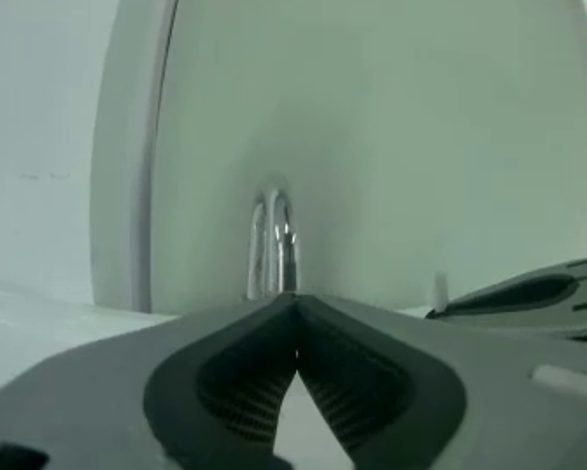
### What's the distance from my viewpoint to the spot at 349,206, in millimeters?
523 millimeters

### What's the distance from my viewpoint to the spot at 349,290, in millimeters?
556 millimeters

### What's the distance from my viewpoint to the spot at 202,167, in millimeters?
481 millimeters

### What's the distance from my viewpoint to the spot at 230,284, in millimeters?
530 millimeters

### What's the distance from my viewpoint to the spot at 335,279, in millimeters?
550 millimeters

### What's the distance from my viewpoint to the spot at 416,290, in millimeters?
576 millimeters

